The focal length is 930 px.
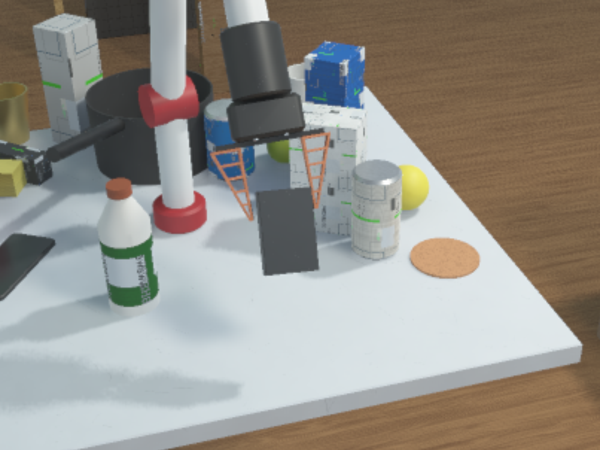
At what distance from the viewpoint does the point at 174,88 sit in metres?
1.209

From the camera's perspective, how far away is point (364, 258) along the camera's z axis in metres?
1.256

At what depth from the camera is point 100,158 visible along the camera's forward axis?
4.786 feet

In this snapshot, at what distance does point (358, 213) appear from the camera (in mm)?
1224

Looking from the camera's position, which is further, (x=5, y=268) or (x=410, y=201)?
(x=410, y=201)

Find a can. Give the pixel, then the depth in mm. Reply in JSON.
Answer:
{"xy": [375, 209], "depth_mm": 1206}

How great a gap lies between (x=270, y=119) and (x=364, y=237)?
0.980 ft

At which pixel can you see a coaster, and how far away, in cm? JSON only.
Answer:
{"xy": [444, 258], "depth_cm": 124.5}

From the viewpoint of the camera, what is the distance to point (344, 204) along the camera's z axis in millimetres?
1279

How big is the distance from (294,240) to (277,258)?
26 mm

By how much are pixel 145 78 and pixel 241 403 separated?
714 millimetres

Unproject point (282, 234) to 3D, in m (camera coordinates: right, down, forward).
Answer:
(-0.019, 0.010, 1.000)

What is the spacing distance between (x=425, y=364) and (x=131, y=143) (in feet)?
1.935

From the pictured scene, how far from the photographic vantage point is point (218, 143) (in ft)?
4.627

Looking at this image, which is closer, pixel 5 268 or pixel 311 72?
pixel 5 268

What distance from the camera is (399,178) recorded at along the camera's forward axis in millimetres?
1201

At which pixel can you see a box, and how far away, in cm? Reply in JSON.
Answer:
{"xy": [67, 70], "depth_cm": 147.3}

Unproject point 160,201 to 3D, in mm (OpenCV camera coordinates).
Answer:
(-200, -33, 1328)

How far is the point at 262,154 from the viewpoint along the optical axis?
1.520 meters
